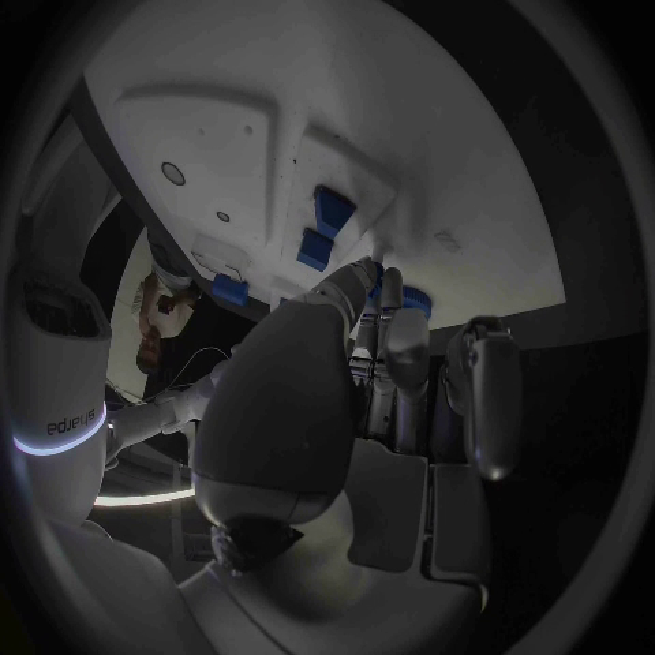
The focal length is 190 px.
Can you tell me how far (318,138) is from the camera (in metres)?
0.069

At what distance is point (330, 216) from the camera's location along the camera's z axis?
0.092 m
